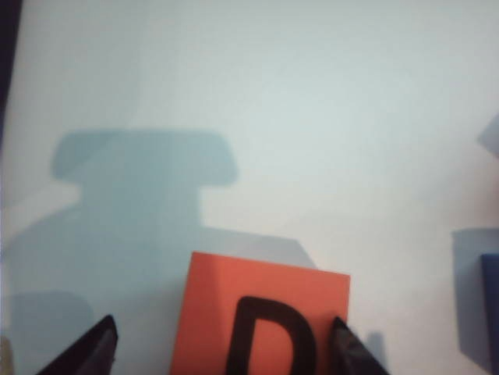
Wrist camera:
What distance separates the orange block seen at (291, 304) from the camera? 11 cm
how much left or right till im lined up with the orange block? right: 2 cm
